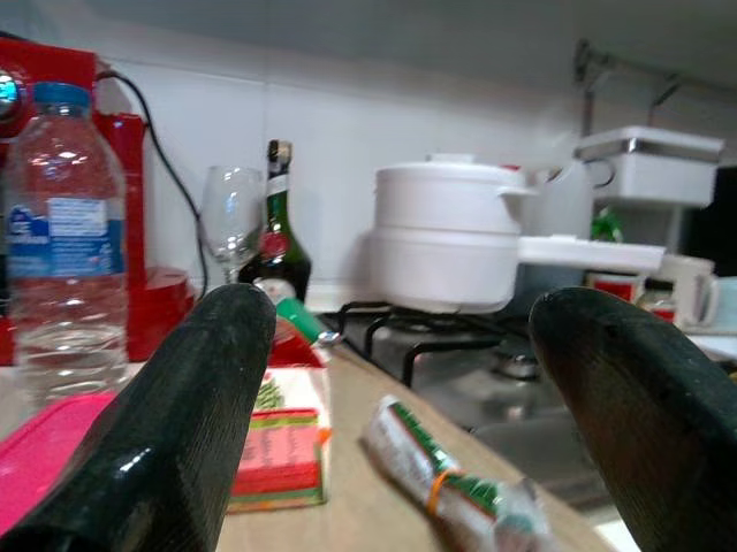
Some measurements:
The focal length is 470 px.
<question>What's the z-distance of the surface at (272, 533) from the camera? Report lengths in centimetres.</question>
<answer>20.8 centimetres</answer>
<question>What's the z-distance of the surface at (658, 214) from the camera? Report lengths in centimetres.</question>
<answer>91.1 centimetres</answer>
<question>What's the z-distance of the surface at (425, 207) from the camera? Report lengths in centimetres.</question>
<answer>52.5 centimetres</answer>
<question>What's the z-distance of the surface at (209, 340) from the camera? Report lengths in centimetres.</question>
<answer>7.1 centimetres</answer>
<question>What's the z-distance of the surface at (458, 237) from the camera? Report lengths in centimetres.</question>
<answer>51.8 centimetres</answer>
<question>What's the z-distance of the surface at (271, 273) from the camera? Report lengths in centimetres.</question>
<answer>57.8 centimetres</answer>
